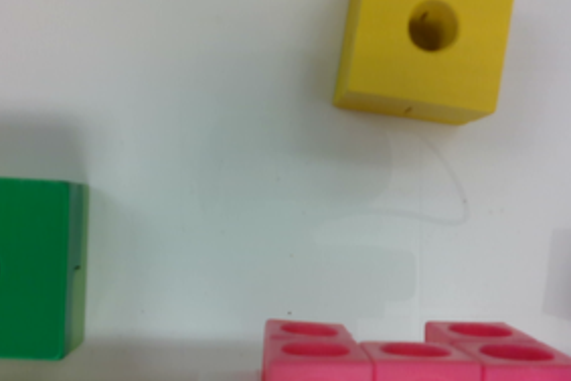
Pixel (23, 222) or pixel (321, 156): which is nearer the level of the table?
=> Pixel (321, 156)
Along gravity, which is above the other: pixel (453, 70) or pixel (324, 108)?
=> Pixel (453, 70)
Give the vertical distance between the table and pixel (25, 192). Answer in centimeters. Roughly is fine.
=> About 3 cm
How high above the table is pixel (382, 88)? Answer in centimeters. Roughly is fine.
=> About 3 cm
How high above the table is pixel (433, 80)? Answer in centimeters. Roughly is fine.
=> About 3 cm
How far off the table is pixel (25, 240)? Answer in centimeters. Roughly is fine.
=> About 3 cm
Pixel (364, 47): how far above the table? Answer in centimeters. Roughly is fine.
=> About 3 cm
